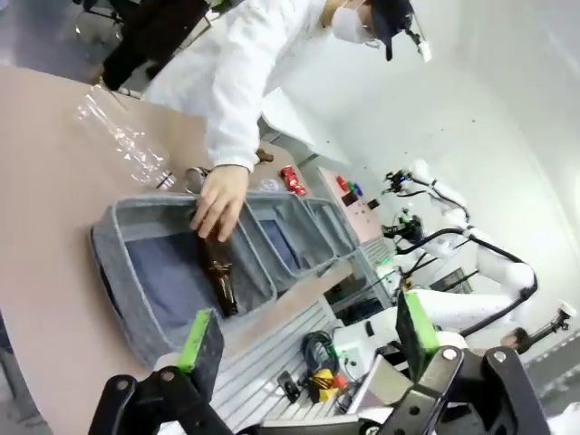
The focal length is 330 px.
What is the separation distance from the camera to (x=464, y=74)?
3.177m

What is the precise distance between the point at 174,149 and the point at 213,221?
0.272 metres

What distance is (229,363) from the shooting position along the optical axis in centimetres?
69.1

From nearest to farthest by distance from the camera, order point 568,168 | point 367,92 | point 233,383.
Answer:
point 233,383, point 568,168, point 367,92

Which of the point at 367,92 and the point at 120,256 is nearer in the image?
the point at 120,256

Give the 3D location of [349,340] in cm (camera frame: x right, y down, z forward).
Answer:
(20.2, 40.4, 107.0)

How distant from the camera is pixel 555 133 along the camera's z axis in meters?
2.402

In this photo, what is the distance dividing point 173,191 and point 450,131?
342.9cm

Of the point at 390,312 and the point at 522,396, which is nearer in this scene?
the point at 522,396

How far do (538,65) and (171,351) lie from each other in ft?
11.118

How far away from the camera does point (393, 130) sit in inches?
139.49

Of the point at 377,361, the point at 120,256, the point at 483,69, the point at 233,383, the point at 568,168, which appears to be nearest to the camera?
the point at 120,256

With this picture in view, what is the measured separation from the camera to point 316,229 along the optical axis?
906 mm

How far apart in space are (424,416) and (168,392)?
2.84 inches

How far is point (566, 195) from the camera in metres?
2.544

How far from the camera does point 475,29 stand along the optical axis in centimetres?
266.8

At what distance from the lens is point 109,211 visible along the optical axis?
38.3 cm

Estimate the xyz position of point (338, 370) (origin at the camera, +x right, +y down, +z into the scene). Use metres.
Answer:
(0.159, 0.489, 1.010)

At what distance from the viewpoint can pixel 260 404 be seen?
0.688 m

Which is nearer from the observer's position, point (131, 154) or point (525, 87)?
point (131, 154)

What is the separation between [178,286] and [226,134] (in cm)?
28.6

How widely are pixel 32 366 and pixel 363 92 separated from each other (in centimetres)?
398.2

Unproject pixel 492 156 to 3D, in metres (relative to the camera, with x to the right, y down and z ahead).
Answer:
(2.165, -0.712, 3.018)
